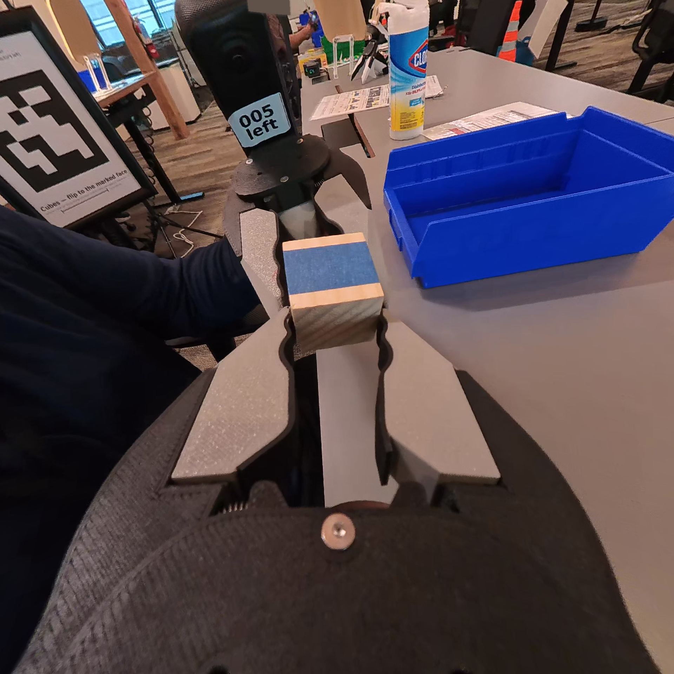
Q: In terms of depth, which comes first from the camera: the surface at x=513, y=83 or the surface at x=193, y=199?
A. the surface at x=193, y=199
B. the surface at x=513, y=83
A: B
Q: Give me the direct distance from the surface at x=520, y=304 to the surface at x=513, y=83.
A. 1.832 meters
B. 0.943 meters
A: B
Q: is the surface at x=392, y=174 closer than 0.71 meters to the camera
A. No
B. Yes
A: B
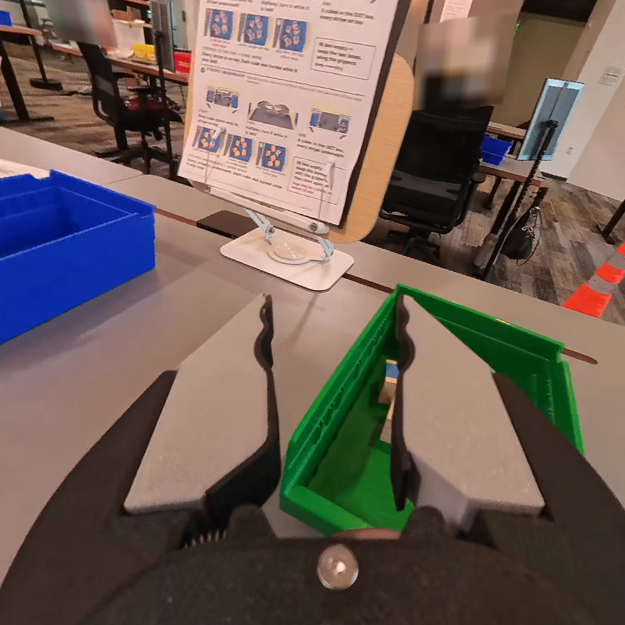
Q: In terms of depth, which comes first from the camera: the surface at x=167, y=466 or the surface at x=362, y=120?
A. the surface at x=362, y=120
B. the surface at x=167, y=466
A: B
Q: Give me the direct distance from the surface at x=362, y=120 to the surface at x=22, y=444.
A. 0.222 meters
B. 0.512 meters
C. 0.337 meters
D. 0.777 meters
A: B
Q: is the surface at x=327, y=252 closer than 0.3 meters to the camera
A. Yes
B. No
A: B
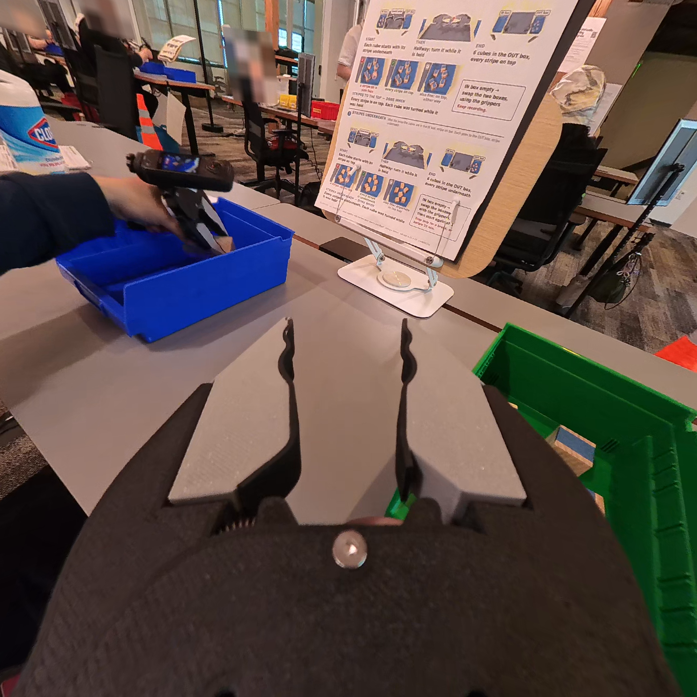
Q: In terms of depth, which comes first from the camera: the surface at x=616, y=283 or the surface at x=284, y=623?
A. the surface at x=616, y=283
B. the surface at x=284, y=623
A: B
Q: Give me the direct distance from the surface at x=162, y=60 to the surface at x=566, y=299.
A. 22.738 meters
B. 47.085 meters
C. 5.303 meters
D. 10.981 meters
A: C
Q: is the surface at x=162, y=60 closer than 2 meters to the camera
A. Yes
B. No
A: B
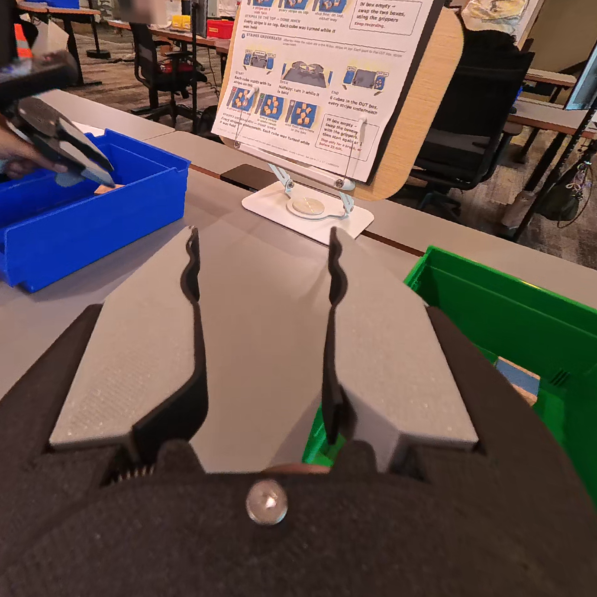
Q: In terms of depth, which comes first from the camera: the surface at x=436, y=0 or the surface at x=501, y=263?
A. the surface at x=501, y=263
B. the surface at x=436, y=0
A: B
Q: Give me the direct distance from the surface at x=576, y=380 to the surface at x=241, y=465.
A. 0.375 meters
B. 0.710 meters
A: A
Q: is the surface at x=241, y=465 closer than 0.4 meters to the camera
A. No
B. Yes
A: B
